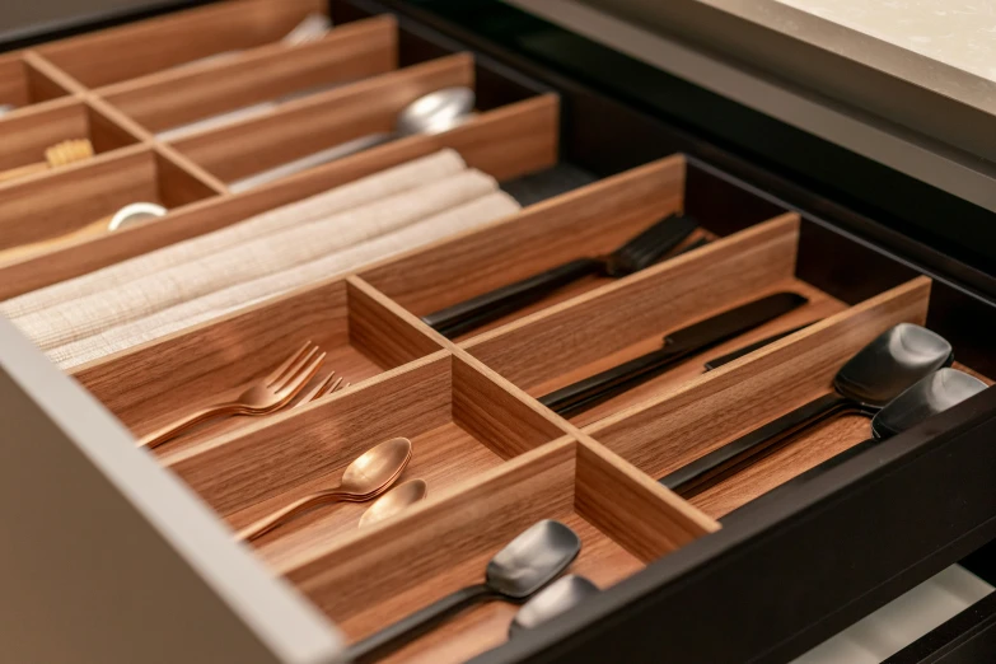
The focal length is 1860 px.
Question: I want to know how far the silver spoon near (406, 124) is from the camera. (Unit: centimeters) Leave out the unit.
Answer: 124.1

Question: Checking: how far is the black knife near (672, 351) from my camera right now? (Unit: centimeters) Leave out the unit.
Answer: 101.7

